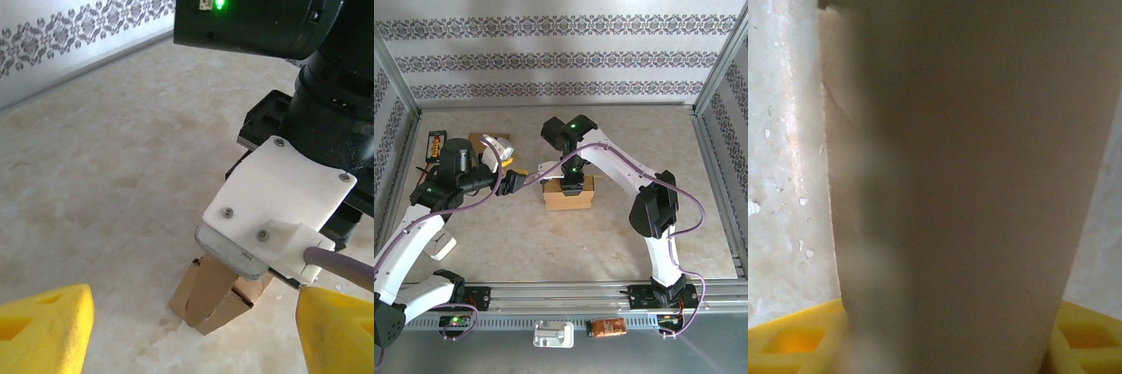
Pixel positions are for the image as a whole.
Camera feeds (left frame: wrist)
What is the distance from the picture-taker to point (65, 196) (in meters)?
0.427

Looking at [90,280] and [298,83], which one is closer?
[298,83]

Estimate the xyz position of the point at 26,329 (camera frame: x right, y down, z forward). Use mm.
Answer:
(-34, 31, 65)

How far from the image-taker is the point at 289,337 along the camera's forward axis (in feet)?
1.119

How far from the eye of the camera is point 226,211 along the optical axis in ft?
0.505

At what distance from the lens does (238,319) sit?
347 mm

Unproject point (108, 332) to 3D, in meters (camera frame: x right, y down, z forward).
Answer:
(-0.085, 0.157, 0.328)

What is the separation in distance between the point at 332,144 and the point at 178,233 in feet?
0.910

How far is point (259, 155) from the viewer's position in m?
0.170

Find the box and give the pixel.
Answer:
[210,300]

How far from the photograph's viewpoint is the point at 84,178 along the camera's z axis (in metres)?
0.450

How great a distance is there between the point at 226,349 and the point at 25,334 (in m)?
0.311

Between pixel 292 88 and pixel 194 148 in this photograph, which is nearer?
pixel 194 148

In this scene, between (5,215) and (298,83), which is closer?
(298,83)

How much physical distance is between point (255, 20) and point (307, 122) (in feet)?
0.221

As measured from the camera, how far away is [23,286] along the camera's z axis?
1.145 feet

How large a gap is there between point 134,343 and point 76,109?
0.394 m

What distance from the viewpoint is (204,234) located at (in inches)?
6.08
